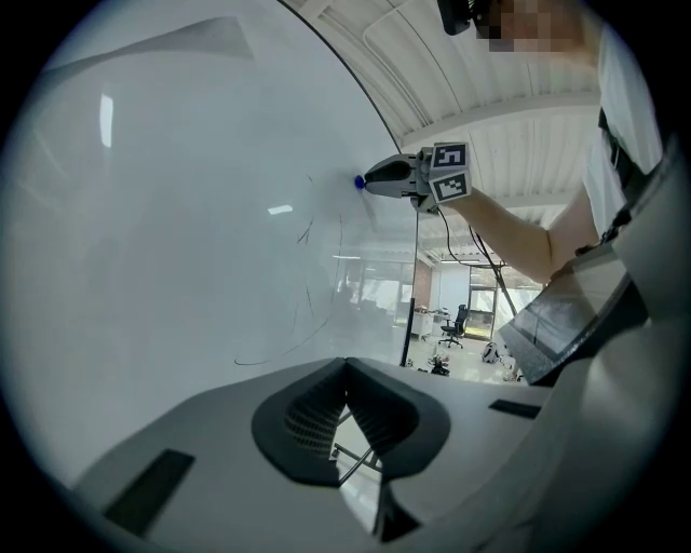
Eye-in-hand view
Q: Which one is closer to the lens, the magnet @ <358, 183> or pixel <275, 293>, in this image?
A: Pixel <275, 293> is nearer the lens.
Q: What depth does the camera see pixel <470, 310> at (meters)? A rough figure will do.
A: 4.26 m from the camera.
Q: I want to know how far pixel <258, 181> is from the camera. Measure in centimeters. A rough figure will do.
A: Somewhere near 16 cm.
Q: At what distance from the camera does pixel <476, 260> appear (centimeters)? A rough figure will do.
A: Looks like 414 cm.
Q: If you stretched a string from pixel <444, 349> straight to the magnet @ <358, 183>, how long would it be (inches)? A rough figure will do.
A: Around 190 in, point to point.
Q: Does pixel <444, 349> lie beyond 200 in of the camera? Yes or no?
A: no
